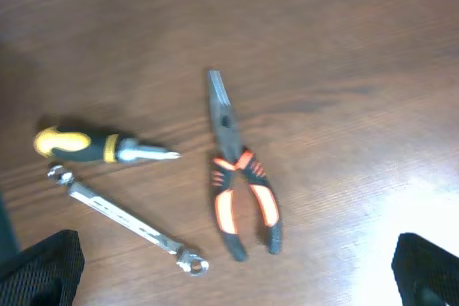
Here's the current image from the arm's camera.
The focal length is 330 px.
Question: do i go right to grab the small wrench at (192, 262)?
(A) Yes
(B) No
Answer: B

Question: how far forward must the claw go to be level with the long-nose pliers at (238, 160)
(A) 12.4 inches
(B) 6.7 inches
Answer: B

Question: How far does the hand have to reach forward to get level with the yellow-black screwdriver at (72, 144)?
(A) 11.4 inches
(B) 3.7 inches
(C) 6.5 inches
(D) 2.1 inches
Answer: C

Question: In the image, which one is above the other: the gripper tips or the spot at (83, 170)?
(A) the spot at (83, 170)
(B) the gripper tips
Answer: A

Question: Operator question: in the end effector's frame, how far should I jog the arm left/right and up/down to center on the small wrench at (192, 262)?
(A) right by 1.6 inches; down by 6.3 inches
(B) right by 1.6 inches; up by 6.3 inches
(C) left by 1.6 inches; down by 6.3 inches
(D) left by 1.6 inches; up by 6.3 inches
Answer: C

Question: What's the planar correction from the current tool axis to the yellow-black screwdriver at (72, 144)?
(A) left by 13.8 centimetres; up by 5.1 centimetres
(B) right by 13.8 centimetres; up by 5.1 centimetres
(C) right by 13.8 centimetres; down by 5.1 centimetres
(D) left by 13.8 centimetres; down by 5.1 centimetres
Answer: D

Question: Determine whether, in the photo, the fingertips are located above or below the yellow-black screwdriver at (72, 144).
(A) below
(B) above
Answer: A

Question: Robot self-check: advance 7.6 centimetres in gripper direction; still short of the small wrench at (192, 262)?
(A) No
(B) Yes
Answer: B

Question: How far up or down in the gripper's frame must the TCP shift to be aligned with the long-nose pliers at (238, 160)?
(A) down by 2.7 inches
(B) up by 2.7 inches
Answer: A

